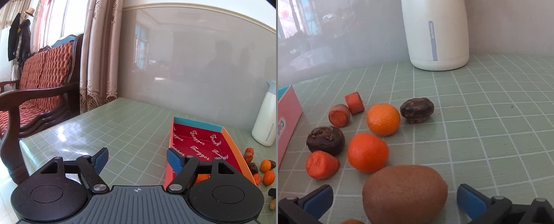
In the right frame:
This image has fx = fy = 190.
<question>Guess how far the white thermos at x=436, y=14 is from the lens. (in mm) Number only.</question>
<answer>320</answer>
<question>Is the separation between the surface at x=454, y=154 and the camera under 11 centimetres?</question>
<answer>No</answer>
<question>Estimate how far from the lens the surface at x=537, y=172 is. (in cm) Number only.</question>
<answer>15.5</answer>
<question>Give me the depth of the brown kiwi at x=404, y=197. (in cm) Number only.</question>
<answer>11.0</answer>
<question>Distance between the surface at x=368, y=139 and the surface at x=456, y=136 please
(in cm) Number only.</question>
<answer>9.8</answer>
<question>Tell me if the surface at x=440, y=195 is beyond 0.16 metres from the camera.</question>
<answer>No</answer>
